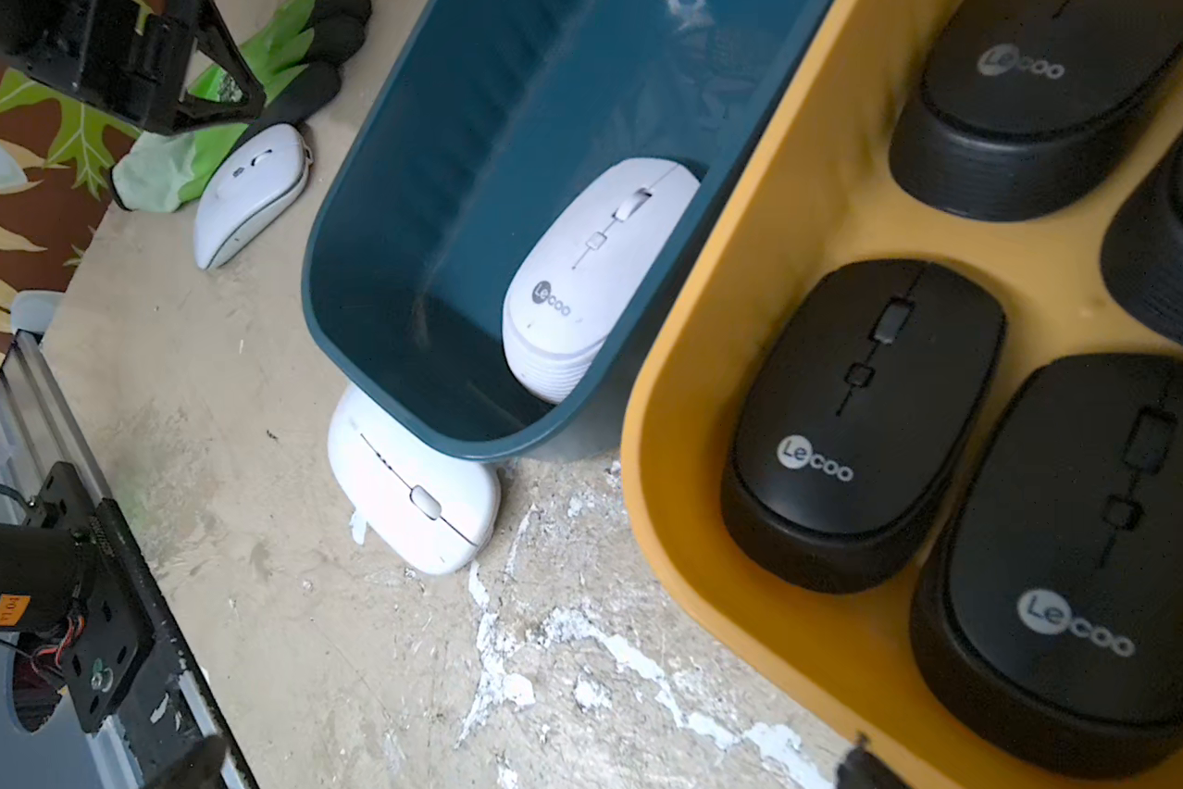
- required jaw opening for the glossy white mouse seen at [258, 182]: 51 millimetres
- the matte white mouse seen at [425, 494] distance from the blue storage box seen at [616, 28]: 218 millimetres
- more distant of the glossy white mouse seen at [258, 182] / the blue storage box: The glossy white mouse
